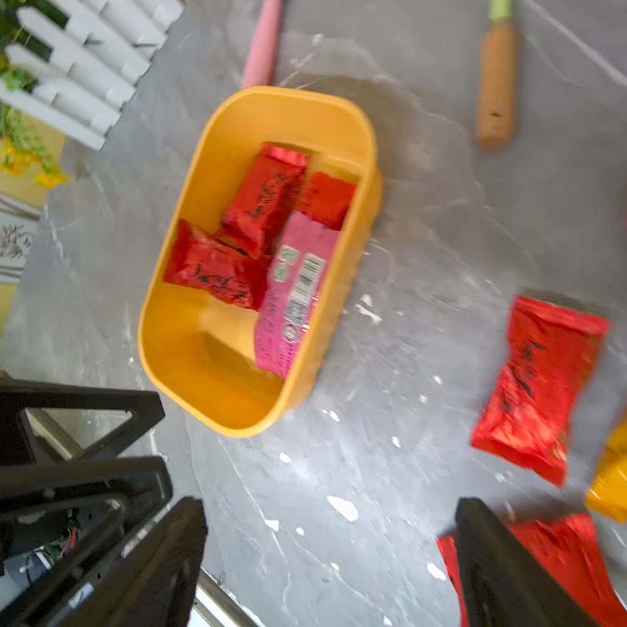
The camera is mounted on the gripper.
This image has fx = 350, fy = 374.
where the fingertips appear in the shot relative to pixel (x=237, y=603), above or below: above
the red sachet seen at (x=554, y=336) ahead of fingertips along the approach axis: 12.7 centimetres
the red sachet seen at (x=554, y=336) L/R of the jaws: right
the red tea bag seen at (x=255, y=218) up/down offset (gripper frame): up 2.1 centimetres
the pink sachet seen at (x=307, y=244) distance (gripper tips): 19.7 centimetres
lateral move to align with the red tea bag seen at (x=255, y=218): left 5.9 centimetres
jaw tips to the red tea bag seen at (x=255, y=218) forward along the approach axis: 24.7 centimetres
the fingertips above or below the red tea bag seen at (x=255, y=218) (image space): below
